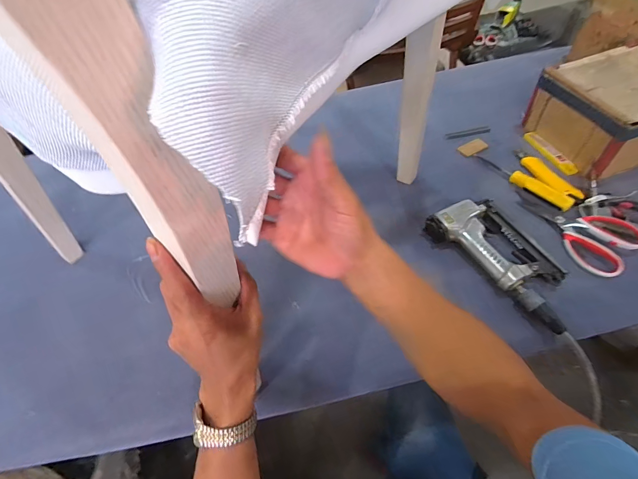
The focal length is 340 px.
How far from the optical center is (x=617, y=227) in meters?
0.563

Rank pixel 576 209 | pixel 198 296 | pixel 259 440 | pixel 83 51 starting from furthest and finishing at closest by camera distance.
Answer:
pixel 259 440 → pixel 576 209 → pixel 198 296 → pixel 83 51

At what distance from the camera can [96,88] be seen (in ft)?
0.520

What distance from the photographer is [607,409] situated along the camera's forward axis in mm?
1083

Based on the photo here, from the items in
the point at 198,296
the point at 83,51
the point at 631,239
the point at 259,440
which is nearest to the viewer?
the point at 83,51

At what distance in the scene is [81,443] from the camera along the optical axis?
19.29 inches

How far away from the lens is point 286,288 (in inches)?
23.61

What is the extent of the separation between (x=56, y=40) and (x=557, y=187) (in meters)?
0.750

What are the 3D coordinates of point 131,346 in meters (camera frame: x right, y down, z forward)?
(-0.308, 0.175, 0.553)

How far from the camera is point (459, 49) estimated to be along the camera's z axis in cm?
153.1

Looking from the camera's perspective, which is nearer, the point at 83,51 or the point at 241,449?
the point at 83,51

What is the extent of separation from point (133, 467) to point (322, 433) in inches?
21.98

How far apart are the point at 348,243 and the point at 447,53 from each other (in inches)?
67.86

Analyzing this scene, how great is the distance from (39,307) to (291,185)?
0.586 m

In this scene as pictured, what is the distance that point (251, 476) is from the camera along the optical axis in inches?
13.13

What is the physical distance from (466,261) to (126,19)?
55.2 centimetres

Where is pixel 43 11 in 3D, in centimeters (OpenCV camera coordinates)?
(-10.8, -8.9, 13.2)

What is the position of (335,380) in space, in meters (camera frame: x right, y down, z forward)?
(0.025, 0.205, 0.490)

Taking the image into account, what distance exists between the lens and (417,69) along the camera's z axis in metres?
0.504

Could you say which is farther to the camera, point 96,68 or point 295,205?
point 295,205

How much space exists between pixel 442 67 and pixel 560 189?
1314 millimetres

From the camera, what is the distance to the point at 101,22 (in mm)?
149

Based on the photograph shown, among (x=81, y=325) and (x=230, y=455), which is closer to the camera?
(x=230, y=455)
